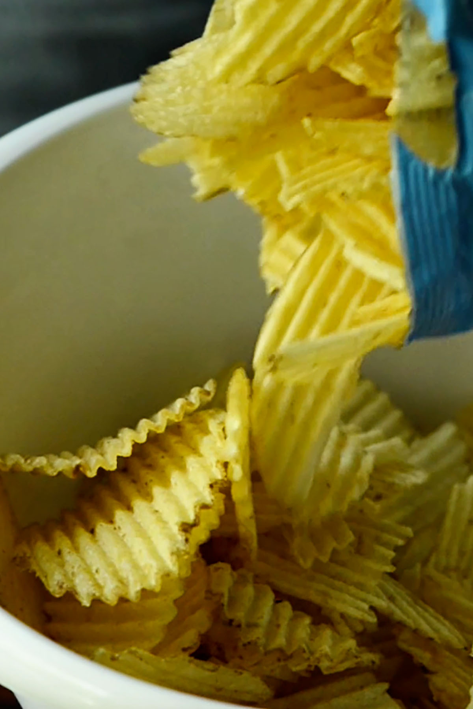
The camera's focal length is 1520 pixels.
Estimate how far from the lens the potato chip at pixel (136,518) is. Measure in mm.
roughly 338 mm
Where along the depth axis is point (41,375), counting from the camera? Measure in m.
roughly 0.386 m
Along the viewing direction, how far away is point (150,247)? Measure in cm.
roughly 40.2 cm
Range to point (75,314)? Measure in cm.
roughly 39.1 cm
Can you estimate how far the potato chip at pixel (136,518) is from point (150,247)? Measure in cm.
roughly 9.1 cm
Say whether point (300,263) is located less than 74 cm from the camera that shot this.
yes
